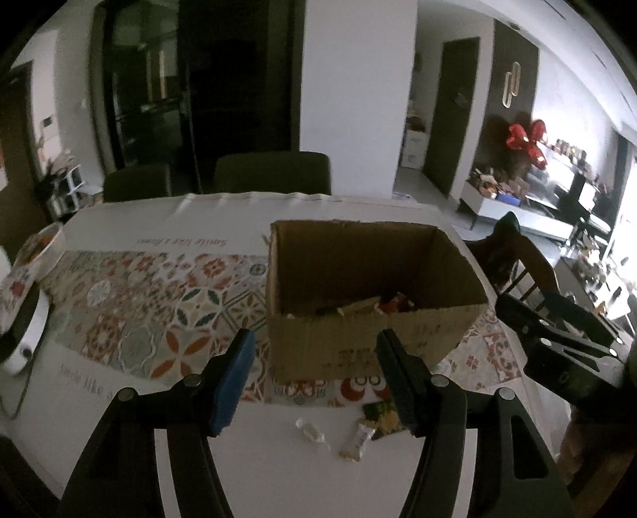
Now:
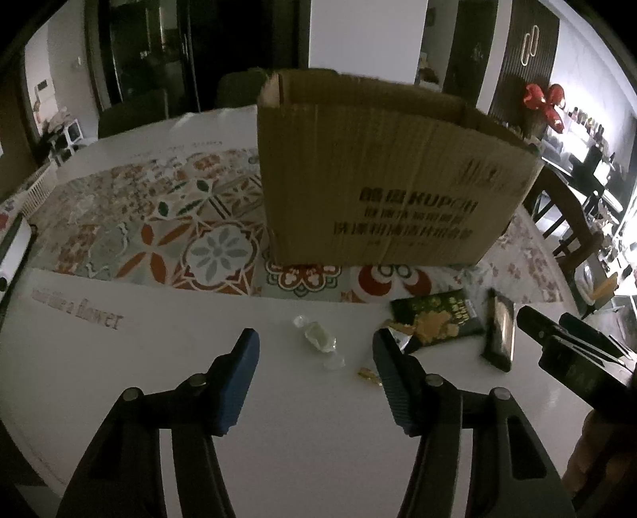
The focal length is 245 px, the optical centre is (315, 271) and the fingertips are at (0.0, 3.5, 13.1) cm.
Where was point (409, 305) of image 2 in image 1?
[376, 407]
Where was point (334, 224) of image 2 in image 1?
[321, 365]
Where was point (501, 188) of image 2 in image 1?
[448, 330]
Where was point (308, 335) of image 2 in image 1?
[305, 431]
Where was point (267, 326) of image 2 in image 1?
[277, 425]
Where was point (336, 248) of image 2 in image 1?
[323, 372]
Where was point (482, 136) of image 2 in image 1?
[429, 311]
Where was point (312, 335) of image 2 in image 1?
[308, 431]
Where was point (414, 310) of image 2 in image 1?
[379, 411]
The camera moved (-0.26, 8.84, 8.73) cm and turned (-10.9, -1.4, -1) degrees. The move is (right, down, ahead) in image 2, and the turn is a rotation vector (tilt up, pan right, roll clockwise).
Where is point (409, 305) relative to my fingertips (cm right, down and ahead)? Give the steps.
In image 1: (376, 407)
Lens distortion: too large to triangulate
Depth by eye ≈ 20.2 cm
Right of the camera ≈ 8.1 cm
Down from the camera ≈ 2.9 cm
Offset = (right, down, depth) - fingertips = (8.1, 2.9, 20.2) - (0.0, 3.5, 13.1) = (8.1, -0.6, 7.1) cm
If I closed now, would that point be between the fingertips? no
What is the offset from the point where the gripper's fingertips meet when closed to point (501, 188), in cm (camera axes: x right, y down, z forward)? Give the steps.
In image 1: (448, 330)
Lens distortion: too large to triangulate
Depth by eye ≈ 14.7 cm
Right of the camera ≈ 15.0 cm
Down from the camera ≈ -6.7 cm
Offset = (right, down, depth) - fingertips = (15.0, -6.7, 14.7) - (0.0, 3.5, 13.1) = (15.0, -10.2, 1.6) cm
If I closed now, would that point be between the fingertips? no
